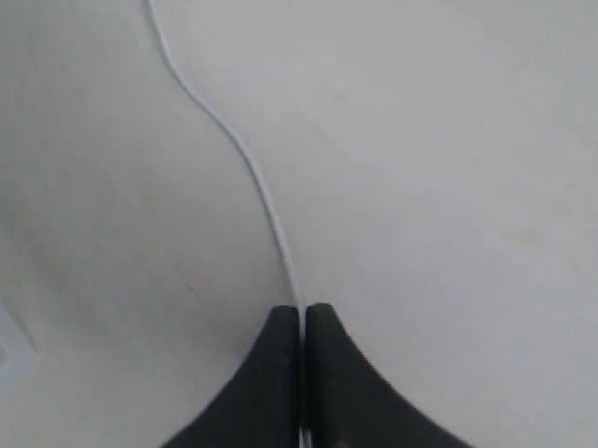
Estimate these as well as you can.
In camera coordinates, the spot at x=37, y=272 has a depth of 0.15 metres.
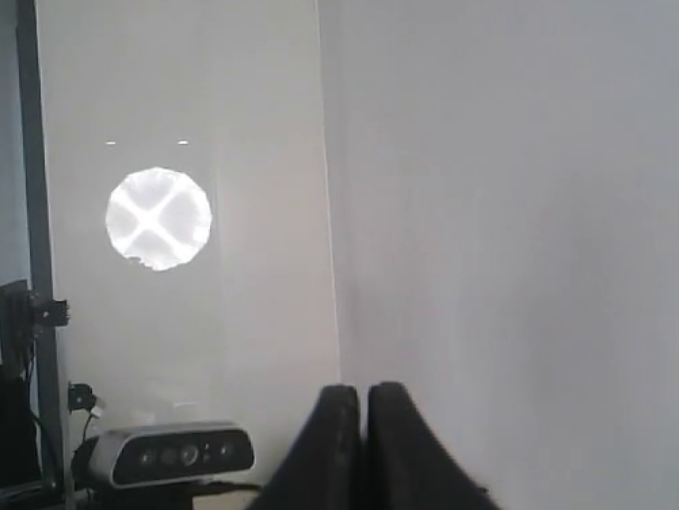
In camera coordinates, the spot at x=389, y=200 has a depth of 1.68 metres.
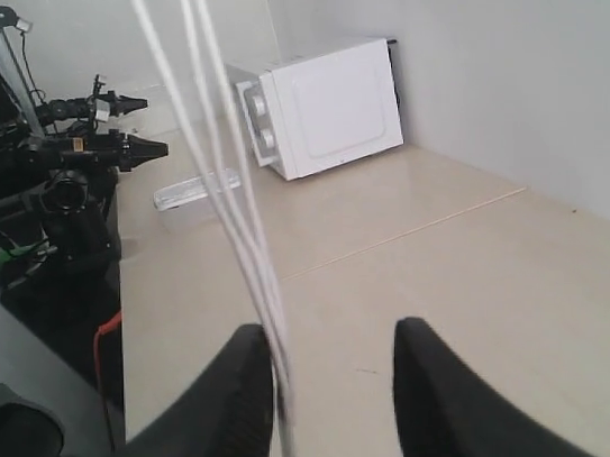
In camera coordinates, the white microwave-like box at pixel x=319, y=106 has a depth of 1.16 metres.
